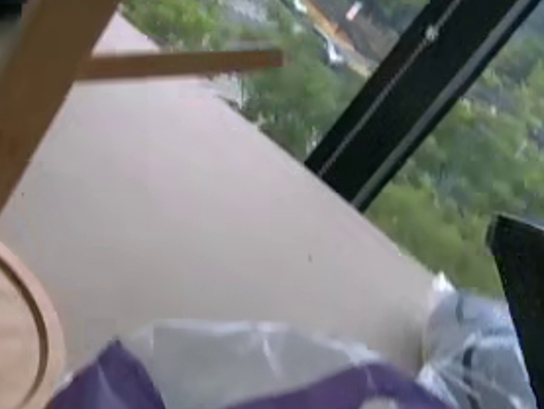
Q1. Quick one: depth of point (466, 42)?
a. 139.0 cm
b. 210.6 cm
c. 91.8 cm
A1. c. 91.8 cm

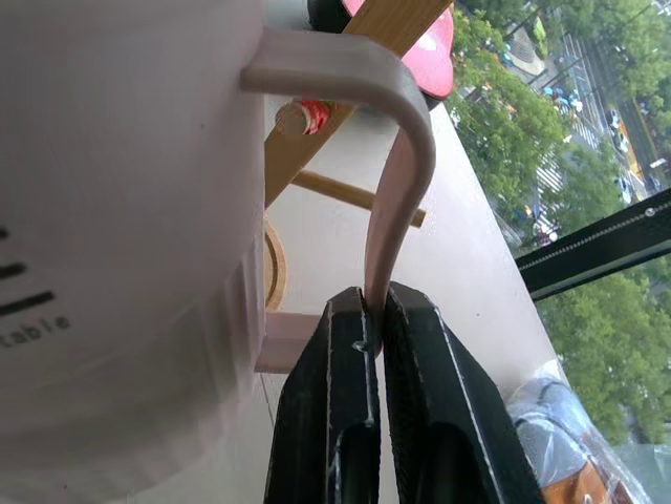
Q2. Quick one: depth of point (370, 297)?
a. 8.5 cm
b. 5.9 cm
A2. a. 8.5 cm

